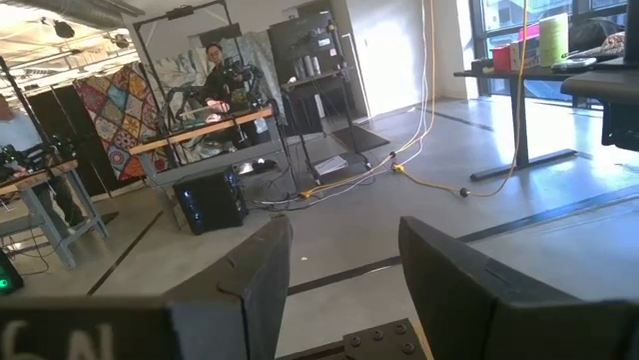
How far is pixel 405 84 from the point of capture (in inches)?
196.89

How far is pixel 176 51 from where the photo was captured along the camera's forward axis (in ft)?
15.143

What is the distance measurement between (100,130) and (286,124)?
11.784 ft

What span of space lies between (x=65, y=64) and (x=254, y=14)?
9.164 ft

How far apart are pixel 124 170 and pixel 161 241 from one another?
294.2 cm

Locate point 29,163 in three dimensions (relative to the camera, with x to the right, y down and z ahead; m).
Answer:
(-2.535, -0.133, 2.823)

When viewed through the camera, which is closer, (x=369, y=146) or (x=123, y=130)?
(x=369, y=146)

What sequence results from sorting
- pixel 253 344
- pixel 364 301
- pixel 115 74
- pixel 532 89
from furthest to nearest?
1. pixel 115 74
2. pixel 532 89
3. pixel 364 301
4. pixel 253 344

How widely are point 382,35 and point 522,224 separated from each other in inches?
150.15

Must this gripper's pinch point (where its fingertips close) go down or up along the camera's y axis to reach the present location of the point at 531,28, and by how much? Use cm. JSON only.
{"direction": "up", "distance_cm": 77.5}

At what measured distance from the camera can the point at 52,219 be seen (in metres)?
2.797

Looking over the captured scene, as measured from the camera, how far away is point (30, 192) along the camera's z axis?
2.643 metres

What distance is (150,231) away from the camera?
10.560 feet

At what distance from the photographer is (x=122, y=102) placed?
4.896 metres

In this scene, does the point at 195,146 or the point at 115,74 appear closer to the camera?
the point at 195,146

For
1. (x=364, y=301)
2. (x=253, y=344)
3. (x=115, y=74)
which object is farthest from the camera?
(x=115, y=74)

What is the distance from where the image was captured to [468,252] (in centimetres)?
7.5

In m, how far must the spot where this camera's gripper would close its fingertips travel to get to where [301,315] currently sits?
1.580

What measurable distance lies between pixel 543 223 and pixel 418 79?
3720mm

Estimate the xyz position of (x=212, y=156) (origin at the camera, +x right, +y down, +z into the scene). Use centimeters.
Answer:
(-94.9, -19.8, 289.3)

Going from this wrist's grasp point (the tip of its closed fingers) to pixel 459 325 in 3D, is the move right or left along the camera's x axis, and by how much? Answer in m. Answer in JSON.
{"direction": "right", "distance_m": 0.019}

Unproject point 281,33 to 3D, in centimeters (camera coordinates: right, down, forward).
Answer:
(-32.5, -124.5, 278.5)

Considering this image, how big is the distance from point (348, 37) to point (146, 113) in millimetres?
3273

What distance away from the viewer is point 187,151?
9.708 ft

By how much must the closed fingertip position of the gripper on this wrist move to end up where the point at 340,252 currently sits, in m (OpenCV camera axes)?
(0.123, 0.427, 1.863)

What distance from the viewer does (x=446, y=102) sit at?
4856 mm

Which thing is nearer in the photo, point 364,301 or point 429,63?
point 364,301
